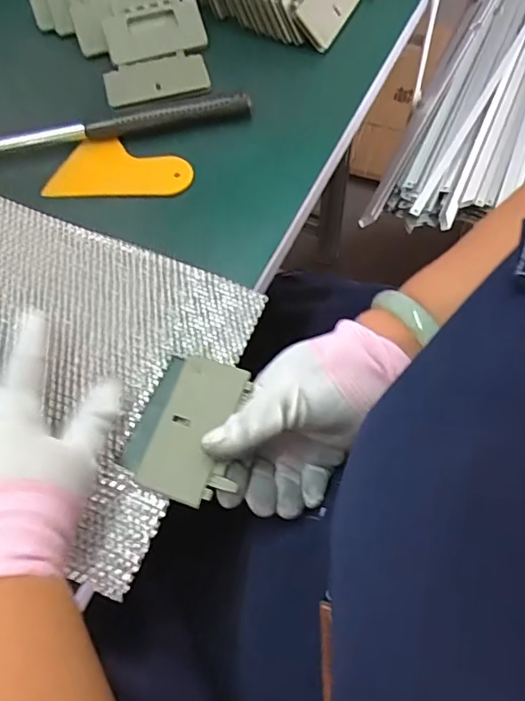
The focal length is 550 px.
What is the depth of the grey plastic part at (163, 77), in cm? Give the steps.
Edges: (104, 89), (207, 68)
True span ≈ 8.9 cm
Span in the image = √((207 − 104)² + (89 − 68)²) = 105 px
Distance = focal length × true span ÷ span in the image = 550 × 8.9 ÷ 105 = 46.6 cm
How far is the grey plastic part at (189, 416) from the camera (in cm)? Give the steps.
Edges: (213, 360), (173, 501)
True span ≈ 8.9 cm
Span in the image = √((213 − 173)² + (501 − 360)²) = 147 px
Distance = focal length × true span ÷ span in the image = 550 × 8.9 ÷ 147 = 33.3 cm
